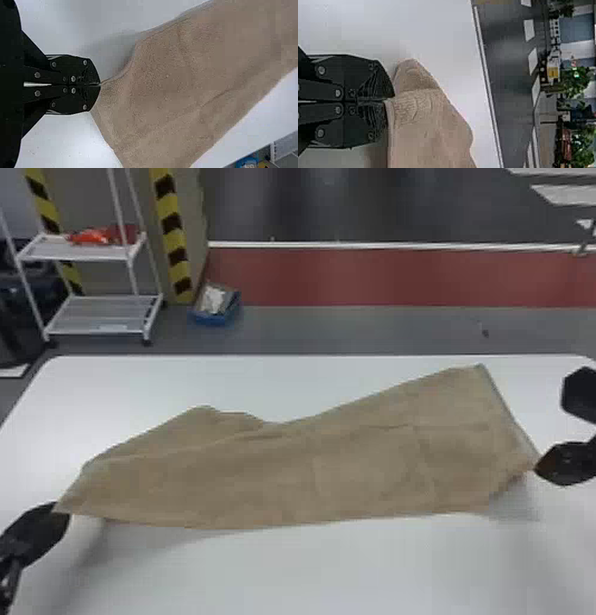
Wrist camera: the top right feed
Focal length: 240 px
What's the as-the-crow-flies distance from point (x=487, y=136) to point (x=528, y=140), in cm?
Close to 527.7 centimetres.
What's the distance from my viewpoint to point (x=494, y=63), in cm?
Around 354.4 centimetres.
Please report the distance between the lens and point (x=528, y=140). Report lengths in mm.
5398 millimetres or so.
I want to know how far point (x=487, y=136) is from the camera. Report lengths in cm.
Looks like 58.7 centimetres.
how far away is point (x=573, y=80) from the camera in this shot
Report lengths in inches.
About 330.9 inches.
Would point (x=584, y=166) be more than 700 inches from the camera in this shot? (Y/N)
N
